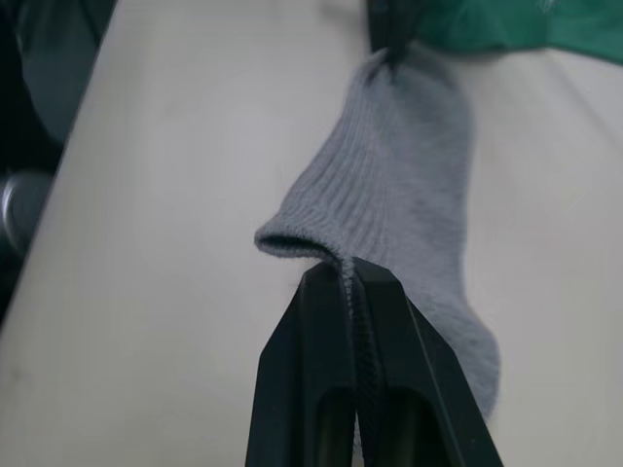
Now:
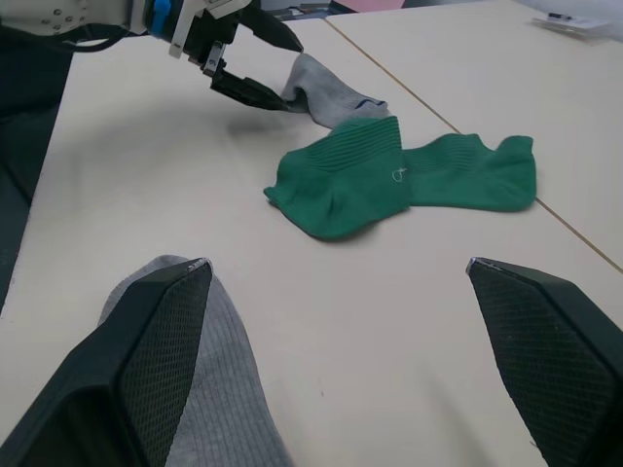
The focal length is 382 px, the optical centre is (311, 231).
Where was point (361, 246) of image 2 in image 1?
[483, 69]
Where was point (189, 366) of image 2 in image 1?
on the gripper
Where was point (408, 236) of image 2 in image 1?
[537, 72]
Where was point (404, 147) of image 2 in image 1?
out of view
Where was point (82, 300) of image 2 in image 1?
[180, 49]
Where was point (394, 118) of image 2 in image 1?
out of view
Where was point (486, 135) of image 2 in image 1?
out of view
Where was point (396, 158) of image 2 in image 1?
out of view
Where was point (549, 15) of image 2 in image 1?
out of view
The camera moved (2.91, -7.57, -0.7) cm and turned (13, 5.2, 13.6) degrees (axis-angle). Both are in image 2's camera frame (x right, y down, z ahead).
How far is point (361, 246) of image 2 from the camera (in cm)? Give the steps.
Match in image 1: (483, 69)
Lens distortion: small
With the camera's turn undone = (483, 69) rotated by (-13, -5.2, -13.6) degrees = (404, 139)
Shift in y = 139 - 246 = -107 px
Pixels from centre = 139 - 231 = -92 px
Depth = (focal length * move down - pixels from centre * move ahead) / shift = (382 * (-7.57) - (-92) * (-0.7)) / (-107) = (-2891.74 - 64.4) / (-107) = -2956.14 / (-107) = 27.6 cm
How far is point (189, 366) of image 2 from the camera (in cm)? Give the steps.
Match in image 1: it moves with the camera, so can't triangulate
Depth ~ 8.5 cm
